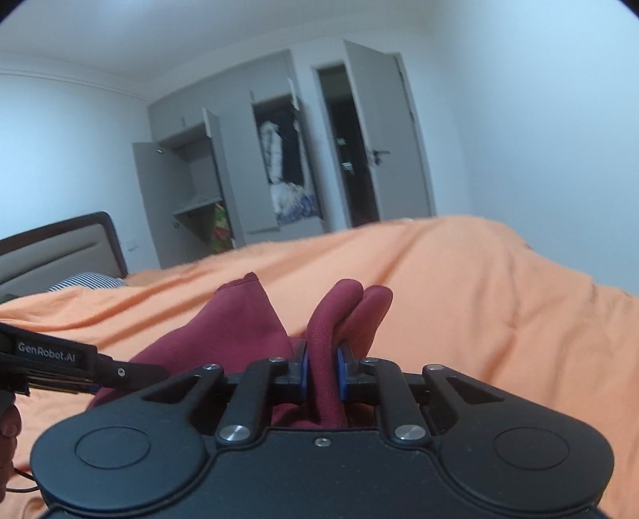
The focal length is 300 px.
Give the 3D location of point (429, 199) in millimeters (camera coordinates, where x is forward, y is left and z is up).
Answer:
(2748, -1045, 730)

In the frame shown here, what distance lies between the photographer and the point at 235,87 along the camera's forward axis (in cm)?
250.6

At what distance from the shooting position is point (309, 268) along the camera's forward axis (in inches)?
25.35

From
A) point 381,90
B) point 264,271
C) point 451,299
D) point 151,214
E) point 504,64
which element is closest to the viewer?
point 451,299

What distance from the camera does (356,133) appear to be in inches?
111.98

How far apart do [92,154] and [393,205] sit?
2.67 m

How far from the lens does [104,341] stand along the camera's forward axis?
18.03 inches

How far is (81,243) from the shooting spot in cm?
158.2

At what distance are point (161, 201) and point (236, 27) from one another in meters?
2.00

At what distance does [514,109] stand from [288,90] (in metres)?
2.05

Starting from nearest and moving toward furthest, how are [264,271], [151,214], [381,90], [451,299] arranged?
[451,299], [264,271], [381,90], [151,214]

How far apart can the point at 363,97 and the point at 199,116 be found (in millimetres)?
1751

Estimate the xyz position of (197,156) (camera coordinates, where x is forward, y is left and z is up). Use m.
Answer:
(3.366, 1.593, 1.497)

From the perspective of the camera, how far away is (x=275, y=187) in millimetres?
2873

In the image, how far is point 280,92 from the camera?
250.7cm

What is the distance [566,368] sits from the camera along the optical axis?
0.17 m

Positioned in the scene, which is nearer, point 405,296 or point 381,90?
point 405,296

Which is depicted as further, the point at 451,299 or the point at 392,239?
the point at 392,239

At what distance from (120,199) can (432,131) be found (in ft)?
9.95

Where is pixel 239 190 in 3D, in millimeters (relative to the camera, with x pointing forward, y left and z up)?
(2856, 833, 846)

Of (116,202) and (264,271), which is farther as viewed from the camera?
(116,202)

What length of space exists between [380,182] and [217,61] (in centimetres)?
218.4

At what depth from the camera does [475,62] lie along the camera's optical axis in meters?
1.57
